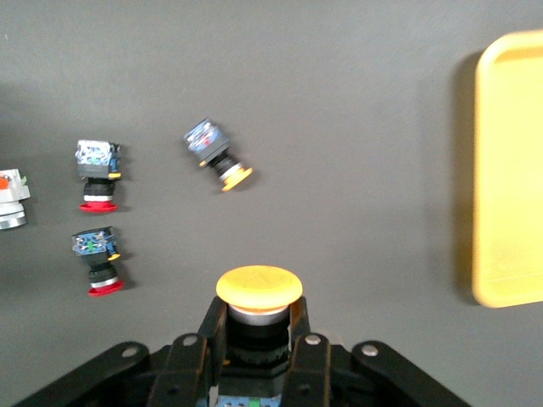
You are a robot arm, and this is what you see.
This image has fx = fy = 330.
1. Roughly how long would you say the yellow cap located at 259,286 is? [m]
Best guess, 0.039 metres.
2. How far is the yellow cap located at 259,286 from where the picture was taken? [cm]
14.2 centimetres or so.
